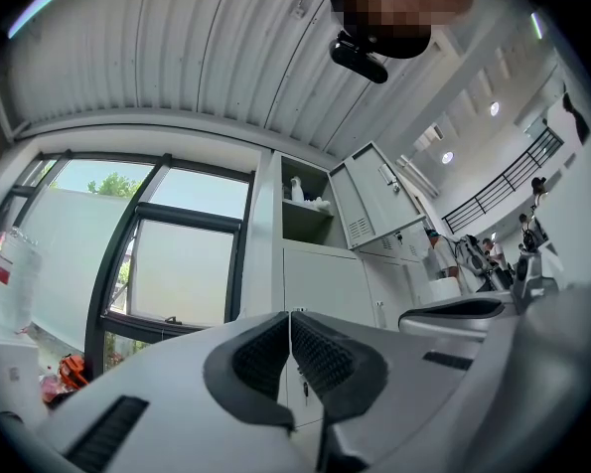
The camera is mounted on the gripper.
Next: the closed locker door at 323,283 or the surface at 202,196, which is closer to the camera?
closed locker door at 323,283
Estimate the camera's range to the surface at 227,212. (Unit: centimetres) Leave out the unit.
127.0
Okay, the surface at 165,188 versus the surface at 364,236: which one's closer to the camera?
surface at 364,236
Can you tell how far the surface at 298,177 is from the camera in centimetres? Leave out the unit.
70.8
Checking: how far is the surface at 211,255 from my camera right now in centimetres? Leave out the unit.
106.8
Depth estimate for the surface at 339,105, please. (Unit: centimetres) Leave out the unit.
120.0
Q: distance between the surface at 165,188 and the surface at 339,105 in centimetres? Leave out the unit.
185.8
